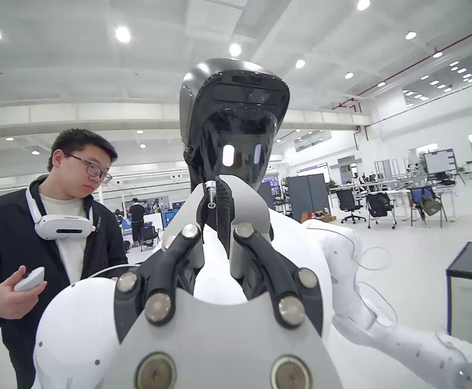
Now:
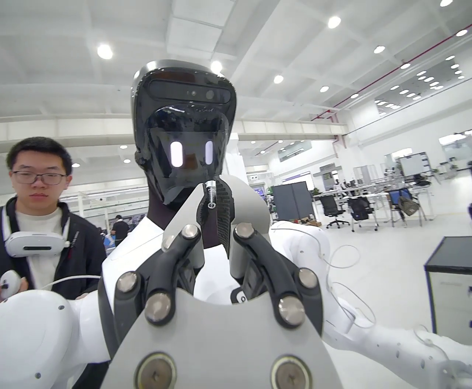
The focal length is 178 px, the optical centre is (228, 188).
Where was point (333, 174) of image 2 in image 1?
[352, 167]
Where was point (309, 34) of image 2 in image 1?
[337, 17]
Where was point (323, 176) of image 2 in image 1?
[341, 169]
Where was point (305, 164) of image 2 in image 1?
[323, 155]
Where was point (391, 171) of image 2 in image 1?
[414, 167]
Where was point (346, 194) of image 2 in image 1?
[364, 189]
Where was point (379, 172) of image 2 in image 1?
[401, 167]
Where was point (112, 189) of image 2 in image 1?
[128, 173]
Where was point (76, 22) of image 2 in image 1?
[96, 4]
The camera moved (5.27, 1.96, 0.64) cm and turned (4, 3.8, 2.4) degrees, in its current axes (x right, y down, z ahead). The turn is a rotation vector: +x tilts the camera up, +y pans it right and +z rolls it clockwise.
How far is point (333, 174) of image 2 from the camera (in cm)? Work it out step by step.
Same point in image 1: (352, 167)
Lens distortion: too large to triangulate
Depth ≈ 562.8 cm
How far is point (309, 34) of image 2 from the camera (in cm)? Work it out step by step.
Same point in image 1: (337, 17)
Lens distortion: too large to triangulate
Depth ≈ 320.8 cm
